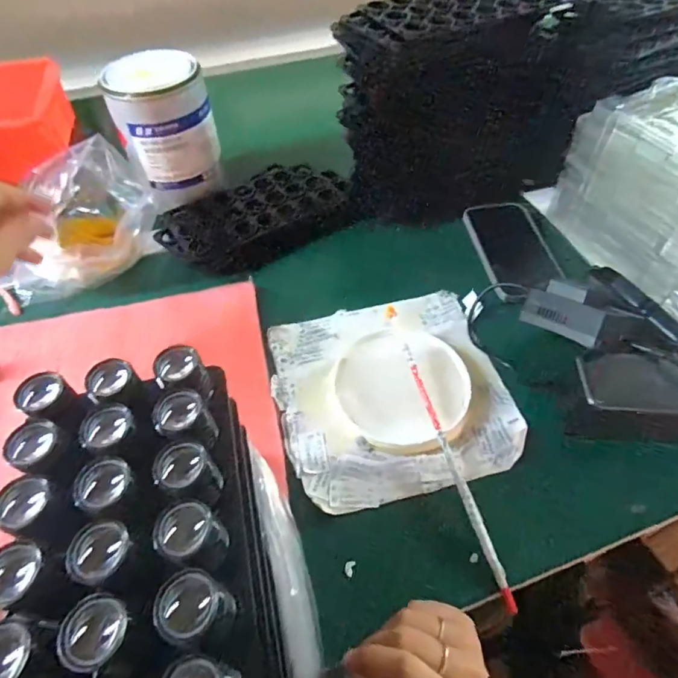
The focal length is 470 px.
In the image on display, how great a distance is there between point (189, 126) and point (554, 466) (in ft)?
1.655

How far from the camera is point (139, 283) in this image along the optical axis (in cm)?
51.9

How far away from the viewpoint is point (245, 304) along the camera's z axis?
480mm

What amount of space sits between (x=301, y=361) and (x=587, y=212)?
356 mm

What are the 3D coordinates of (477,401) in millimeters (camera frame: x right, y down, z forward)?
(123, 55, 416)

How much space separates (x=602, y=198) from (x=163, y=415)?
1.591ft

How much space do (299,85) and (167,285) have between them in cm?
52.1

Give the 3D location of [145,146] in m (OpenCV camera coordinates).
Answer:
(-0.212, -0.211, 0.512)

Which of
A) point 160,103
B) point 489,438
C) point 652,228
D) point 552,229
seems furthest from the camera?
point 552,229

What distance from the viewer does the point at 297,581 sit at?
1.004ft

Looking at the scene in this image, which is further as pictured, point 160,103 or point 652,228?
point 160,103

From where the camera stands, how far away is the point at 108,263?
493mm

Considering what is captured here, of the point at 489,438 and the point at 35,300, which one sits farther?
the point at 35,300

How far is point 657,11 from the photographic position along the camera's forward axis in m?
0.459

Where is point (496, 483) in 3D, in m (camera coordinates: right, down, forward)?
(0.147, 0.135, 0.439)

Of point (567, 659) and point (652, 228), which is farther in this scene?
point (567, 659)

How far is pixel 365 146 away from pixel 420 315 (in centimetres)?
21.4

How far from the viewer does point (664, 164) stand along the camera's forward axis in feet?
1.343

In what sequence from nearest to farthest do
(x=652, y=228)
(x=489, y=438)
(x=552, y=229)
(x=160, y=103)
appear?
(x=489, y=438) < (x=652, y=228) < (x=160, y=103) < (x=552, y=229)

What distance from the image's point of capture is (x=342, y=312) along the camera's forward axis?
1.578 feet

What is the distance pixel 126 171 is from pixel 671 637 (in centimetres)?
100.9

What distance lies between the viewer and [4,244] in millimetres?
324

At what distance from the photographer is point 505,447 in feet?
1.267
